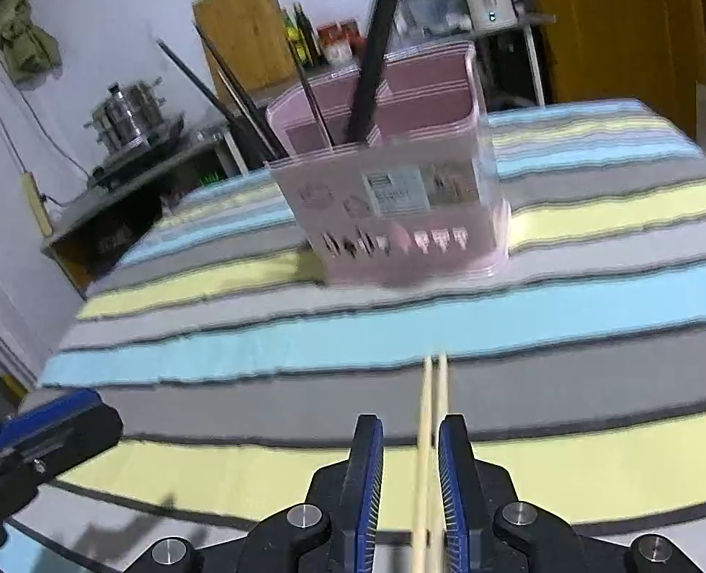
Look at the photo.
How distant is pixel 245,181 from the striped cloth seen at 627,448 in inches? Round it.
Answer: 26 inches
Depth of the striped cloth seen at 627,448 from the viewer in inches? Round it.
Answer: 6 inches
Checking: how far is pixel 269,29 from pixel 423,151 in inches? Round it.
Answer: 58 inches
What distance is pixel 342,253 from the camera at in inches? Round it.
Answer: 13 inches
